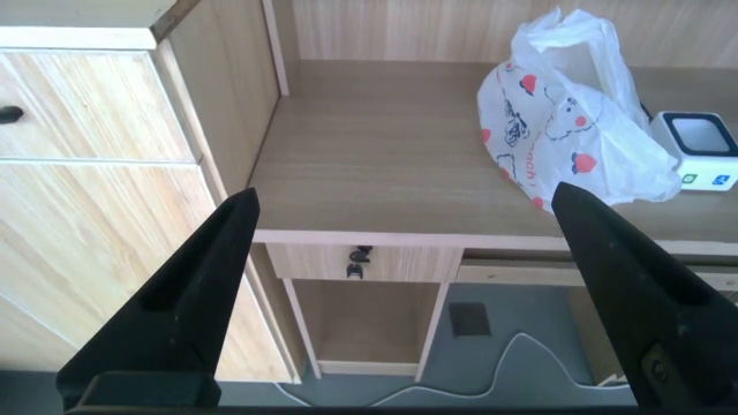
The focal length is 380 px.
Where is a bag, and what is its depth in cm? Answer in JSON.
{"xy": [571, 111], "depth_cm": 42.5}
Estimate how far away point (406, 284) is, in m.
1.03
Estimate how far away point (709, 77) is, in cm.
77.1
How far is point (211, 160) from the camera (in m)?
0.43
